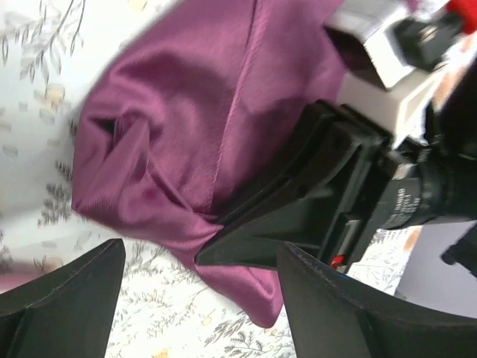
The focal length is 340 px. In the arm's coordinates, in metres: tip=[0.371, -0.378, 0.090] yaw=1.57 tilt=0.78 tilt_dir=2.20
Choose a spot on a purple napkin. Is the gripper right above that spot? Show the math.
Purple napkin: pixel (193, 110)
Going straight down, the gripper lands at: (149, 214)
Error right in the picture ≈ 0.037 m
Error up in the picture ≈ 0.049 m
Picture right, in the arm's axes = (cos(yaw), sin(yaw)) = (cos(1.57), sin(1.57)) = (0.001, 1.000)
Picture up, in the arm's axes = (-sin(yaw), cos(yaw)) = (-1.000, 0.001)
Move = error right × picture right + error up × picture up = 0.037 × (0.001, 1.000) + 0.049 × (-1.000, 0.001) = (-0.049, 0.037) m
New position = tip + move = (0.371, -0.378) + (-0.049, 0.037) = (0.322, -0.341) m
Distance to move = √((-0.049)² + 0.037²) = 0.061 m
Lined up (within 0.02 m)? 0.061 ≥ 0.02, so no
